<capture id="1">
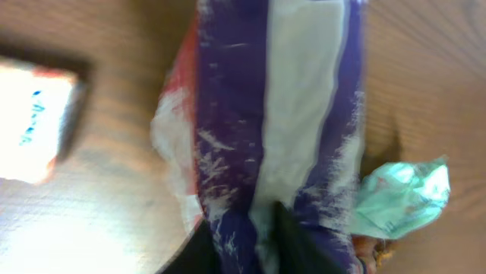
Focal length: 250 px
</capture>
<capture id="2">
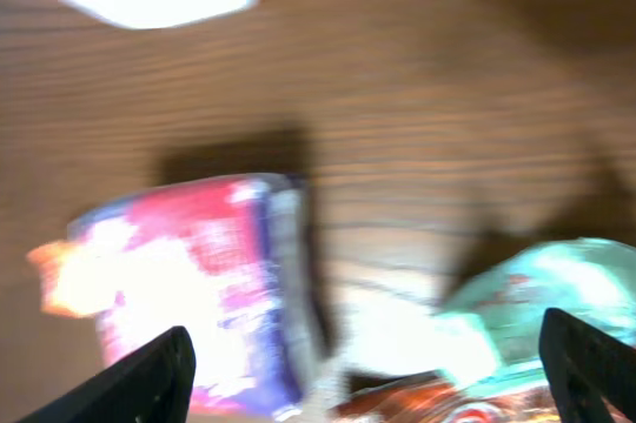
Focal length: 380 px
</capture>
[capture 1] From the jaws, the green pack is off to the right as seen in the photo.
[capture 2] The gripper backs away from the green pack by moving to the left.
